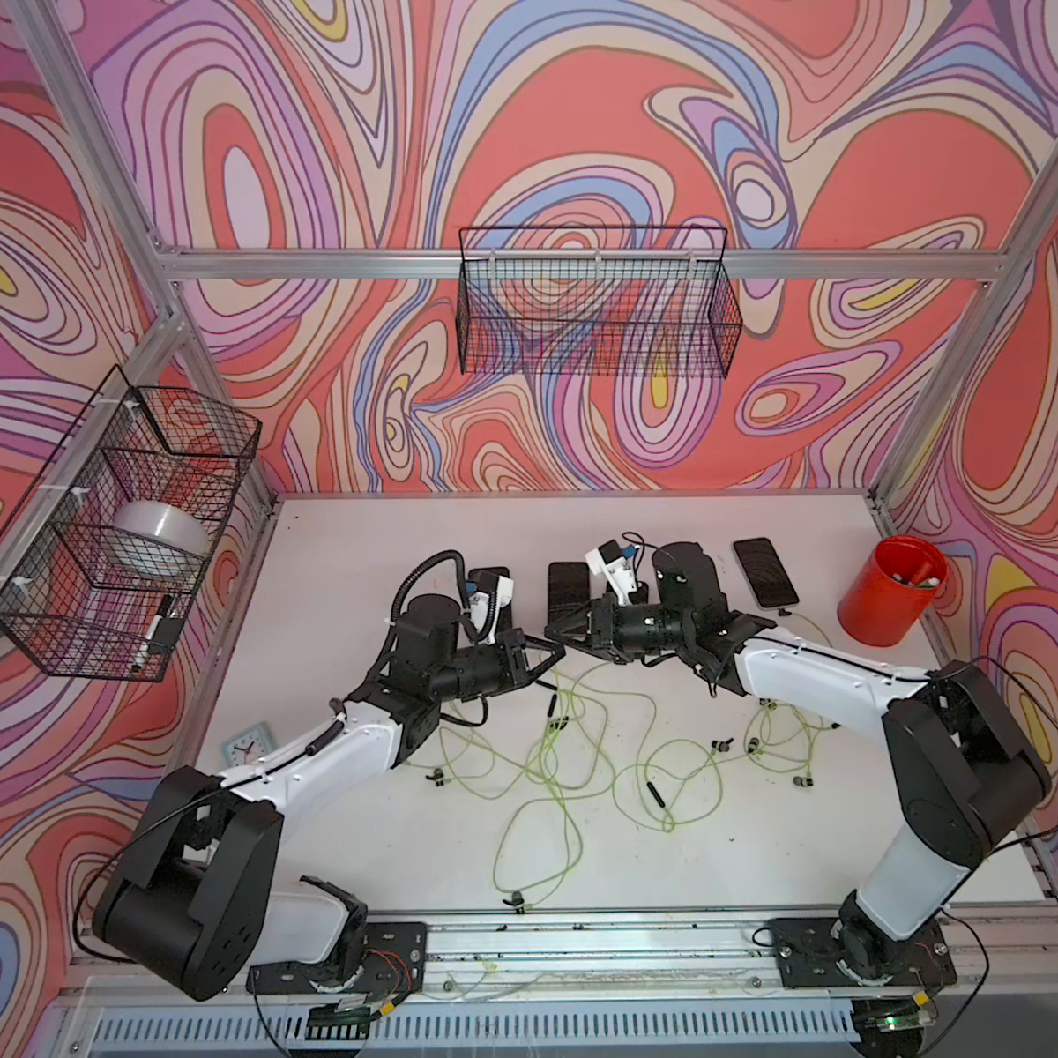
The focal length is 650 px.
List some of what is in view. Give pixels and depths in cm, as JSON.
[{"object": "green earphone cable", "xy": [644, 763], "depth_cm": 89.9}, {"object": "green earphone cable", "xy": [531, 901], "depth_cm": 79.5}, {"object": "white tape roll in basket", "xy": [167, 523], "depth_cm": 75.3}, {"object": "red cylindrical cup", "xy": [901, 577], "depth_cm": 101.3}]
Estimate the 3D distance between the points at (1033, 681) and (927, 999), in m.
0.433
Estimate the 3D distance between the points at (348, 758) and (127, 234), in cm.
77.0
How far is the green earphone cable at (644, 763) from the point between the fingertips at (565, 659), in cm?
21.2
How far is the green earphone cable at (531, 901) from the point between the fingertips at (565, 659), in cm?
29.9
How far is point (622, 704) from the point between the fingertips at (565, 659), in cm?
19.1
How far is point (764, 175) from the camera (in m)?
0.853
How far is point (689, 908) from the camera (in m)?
0.802
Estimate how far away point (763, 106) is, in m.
0.797
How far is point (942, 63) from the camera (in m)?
0.755
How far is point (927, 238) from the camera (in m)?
0.908
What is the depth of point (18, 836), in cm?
68.4
